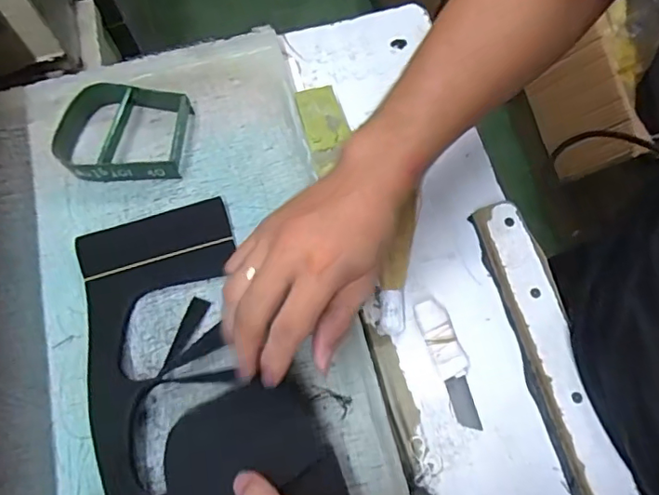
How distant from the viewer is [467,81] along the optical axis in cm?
37.2

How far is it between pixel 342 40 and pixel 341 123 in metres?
0.13

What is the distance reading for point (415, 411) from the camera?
0.43 meters

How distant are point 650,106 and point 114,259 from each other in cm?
110.3

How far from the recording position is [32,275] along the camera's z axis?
44.3 centimetres

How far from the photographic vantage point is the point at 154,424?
401mm

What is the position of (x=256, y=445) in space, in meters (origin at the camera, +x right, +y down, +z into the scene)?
(-0.049, 0.131, 0.357)

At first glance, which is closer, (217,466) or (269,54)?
(217,466)

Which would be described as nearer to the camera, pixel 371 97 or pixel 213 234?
pixel 213 234

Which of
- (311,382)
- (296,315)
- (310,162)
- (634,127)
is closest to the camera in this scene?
(296,315)

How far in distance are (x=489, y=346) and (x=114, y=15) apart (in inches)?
33.34

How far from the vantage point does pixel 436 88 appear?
0.38m

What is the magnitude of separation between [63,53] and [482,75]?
433 millimetres

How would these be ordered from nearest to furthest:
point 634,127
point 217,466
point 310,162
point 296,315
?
point 296,315, point 217,466, point 310,162, point 634,127

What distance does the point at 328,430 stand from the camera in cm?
39.6

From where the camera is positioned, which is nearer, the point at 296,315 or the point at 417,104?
the point at 296,315

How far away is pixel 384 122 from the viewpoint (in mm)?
383

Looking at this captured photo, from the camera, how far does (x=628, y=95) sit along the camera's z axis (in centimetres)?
114.4

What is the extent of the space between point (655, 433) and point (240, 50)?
0.45 m

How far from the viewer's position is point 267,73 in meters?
0.51

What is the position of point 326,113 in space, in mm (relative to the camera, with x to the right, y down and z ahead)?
(-3, -123, 493)

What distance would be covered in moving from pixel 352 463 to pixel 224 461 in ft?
0.31

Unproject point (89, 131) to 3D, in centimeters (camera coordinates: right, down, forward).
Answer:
(-21.8, -10.5, 48.9)
